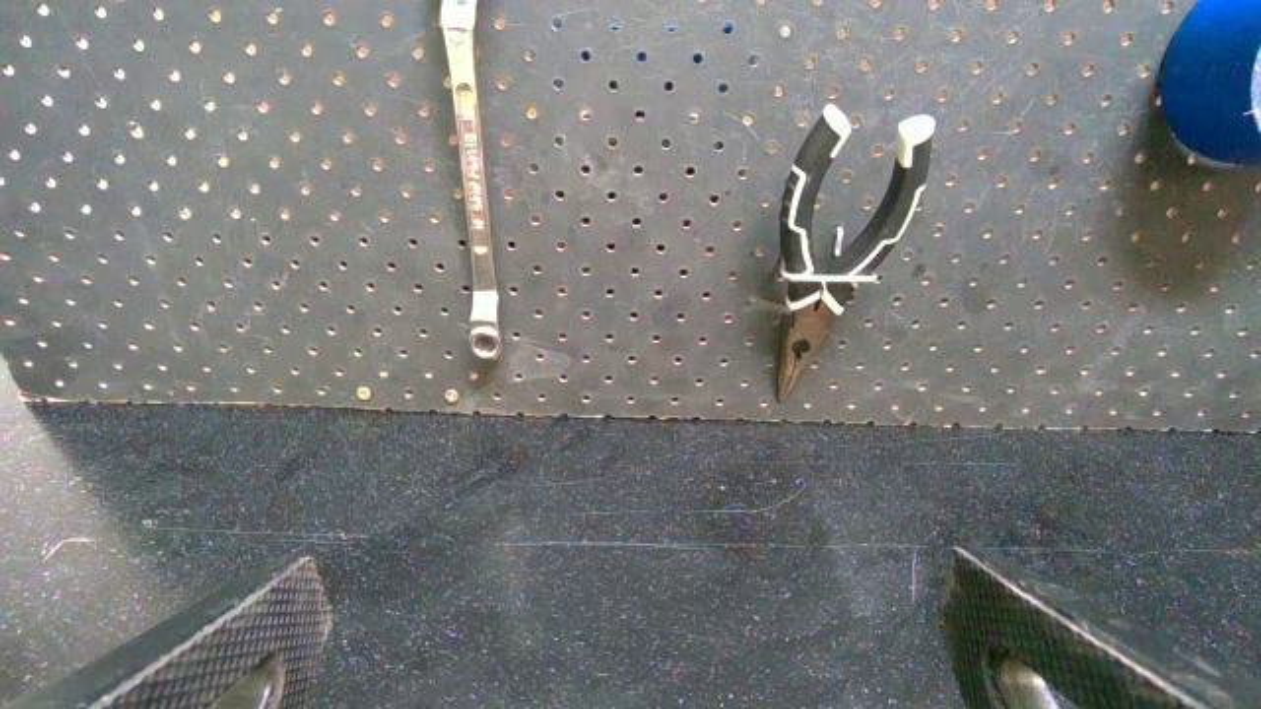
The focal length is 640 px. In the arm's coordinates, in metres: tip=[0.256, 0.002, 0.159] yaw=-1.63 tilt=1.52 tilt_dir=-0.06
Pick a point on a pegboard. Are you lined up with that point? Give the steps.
Pegboard: pixel (239, 237)
Spot straight below the gripper: below the picture
Error right in the picture ~ -0.213 m
Error up in the picture ~ 0.240 m
Picture right, in the arm's axes = (cos(yaw), sin(yaw)) = (cos(-1.63), sin(-1.63)) = (-0.059, -0.998)
Picture up, in the arm's axes = (-sin(yaw), cos(yaw)) = (0.998, -0.059)
Move = error right * picture right + error up * picture up = -0.213 * (-0.059, -0.998) + 0.240 * (0.998, -0.059) = (0.252, 0.198) m
Goal = tip + move = (0.256, 0.002) + (0.252, 0.198) = (0.508, 0.200) m
Length of the move = sqrt(0.252**2 + 0.198**2) = 0.320 m
Lined up (within 0.02 m)? 0.320 >= 0.02, so no
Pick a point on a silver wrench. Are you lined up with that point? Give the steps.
Silver wrench: pixel (475, 180)
Spot straight below the gripper: below the picture
Error right in the picture ~ -0.083 m
Error up in the picture ~ 0.235 m
Picture right, in the arm's axes = (cos(yaw), sin(yaw)) = (cos(-1.63), sin(-1.63)) = (-0.059, -0.998)
Picture up, in the arm's axes = (-sin(yaw), cos(yaw)) = (0.998, -0.059)
Move = error right * picture right + error up * picture up = -0.083 * (-0.059, -0.998) + 0.235 * (0.998, -0.059) = (0.239, 0.069) m
Goal = tip + move = (0.256, 0.002) + (0.239, 0.069) = (0.495, 0.071) m
Length of the move = sqrt(0.239**2 + 0.069**2) = 0.249 m
Lined up (within 0.02 m)? 0.249 >= 0.02, so no
